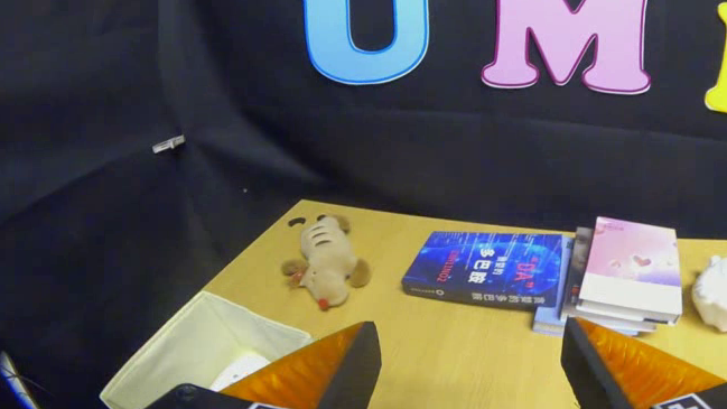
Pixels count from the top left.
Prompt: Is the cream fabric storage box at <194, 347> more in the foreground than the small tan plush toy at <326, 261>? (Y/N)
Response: Y

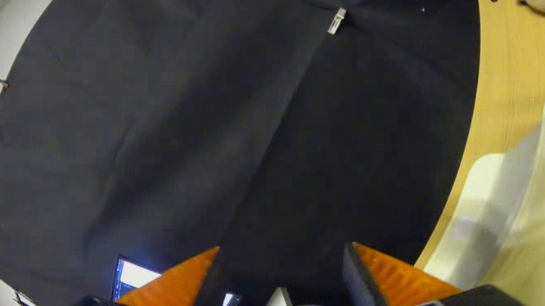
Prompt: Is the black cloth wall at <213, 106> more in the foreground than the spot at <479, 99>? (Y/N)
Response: N

